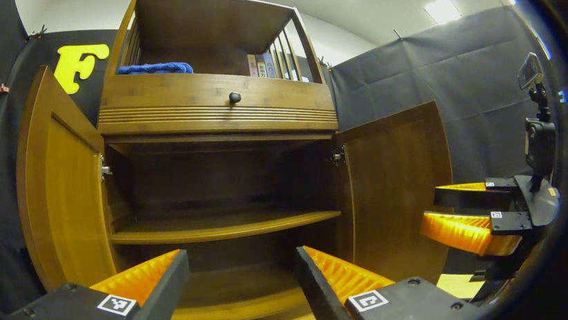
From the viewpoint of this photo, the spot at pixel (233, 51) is 85.9 cm away.
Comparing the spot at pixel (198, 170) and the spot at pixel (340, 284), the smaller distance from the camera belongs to the spot at pixel (340, 284).
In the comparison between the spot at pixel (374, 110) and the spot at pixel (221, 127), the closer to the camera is the spot at pixel (221, 127).
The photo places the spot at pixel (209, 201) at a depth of 71.6 cm.
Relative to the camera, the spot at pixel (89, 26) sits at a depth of 59.3 cm.
